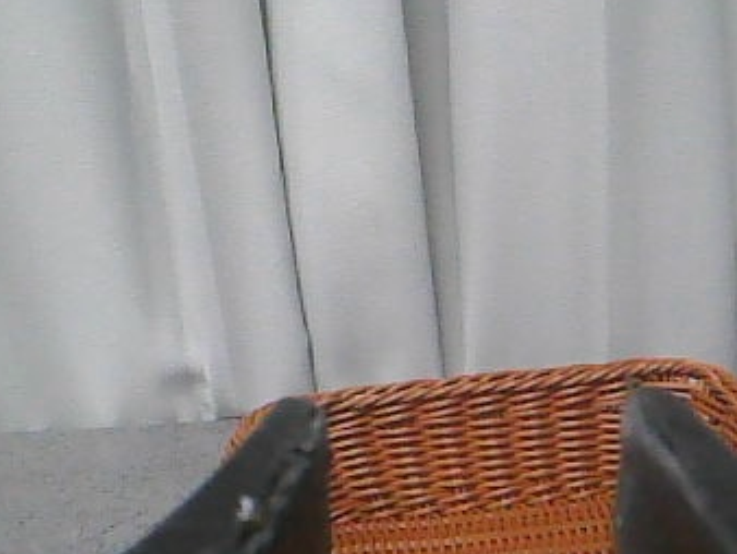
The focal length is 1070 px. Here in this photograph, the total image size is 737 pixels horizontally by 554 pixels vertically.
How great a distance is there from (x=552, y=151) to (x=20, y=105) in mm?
309

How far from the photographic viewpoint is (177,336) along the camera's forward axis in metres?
0.684

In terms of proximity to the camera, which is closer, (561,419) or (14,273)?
(561,419)

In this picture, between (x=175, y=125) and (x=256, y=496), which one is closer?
(x=256, y=496)

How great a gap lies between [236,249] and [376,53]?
0.473 ft

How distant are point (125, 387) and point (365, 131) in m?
0.228

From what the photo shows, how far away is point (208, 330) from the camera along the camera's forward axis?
2.191 ft

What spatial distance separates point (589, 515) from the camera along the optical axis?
512mm

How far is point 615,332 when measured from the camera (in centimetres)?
64.9

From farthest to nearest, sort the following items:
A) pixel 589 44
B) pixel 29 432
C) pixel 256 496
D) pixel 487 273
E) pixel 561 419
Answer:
pixel 29 432 → pixel 487 273 → pixel 589 44 → pixel 561 419 → pixel 256 496

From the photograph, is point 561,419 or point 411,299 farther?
point 411,299

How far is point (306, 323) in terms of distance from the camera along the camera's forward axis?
0.667m

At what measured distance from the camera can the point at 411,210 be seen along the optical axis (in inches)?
24.78

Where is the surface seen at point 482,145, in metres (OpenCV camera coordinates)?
(0.066, -0.076, 0.612)

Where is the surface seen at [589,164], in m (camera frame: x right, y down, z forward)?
(0.127, -0.065, 0.609)

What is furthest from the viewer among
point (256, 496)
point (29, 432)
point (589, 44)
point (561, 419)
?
point (29, 432)

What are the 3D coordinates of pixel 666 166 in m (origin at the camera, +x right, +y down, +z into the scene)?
(0.173, -0.064, 0.611)

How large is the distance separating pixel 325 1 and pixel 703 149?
0.233 metres

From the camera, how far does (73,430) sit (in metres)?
0.710

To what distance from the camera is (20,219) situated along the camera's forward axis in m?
0.667

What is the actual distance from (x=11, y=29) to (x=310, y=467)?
58.1 centimetres

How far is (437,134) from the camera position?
2.072ft

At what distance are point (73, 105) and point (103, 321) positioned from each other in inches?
5.29
